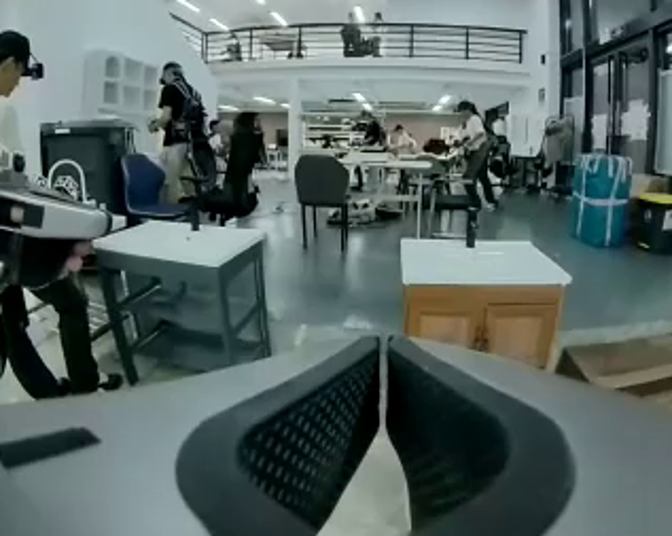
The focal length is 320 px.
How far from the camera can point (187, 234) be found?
5.039ft

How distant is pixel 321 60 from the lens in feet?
18.381

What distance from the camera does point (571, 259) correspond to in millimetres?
2318

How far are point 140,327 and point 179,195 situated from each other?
1149 mm

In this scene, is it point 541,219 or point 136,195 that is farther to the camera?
point 541,219

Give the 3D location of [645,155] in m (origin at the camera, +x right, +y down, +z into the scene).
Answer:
(3.654, -1.142, 2.611)

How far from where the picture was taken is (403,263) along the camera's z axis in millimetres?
1199

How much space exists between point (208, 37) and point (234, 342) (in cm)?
706.1

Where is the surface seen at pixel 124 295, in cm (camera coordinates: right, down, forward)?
(-120.2, 19.8, 174.5)

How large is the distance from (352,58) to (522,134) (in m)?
3.830

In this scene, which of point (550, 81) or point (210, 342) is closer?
point (210, 342)

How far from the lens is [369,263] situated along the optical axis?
2.481m

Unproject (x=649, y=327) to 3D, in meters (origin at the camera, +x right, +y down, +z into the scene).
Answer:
(1.733, 0.448, 1.361)

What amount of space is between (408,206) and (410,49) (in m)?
3.992

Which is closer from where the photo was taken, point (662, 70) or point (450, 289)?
point (450, 289)

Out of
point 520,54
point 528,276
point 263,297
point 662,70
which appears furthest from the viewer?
point 520,54

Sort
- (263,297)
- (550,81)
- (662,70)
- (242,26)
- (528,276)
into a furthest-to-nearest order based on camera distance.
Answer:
(242,26), (550,81), (662,70), (263,297), (528,276)

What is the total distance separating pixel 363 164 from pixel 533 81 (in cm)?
510.7

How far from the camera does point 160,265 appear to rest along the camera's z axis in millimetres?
1280

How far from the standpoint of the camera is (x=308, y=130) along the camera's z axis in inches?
235.04

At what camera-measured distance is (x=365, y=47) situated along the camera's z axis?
556.0 centimetres

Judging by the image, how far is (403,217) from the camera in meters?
3.682

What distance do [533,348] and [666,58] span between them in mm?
3963
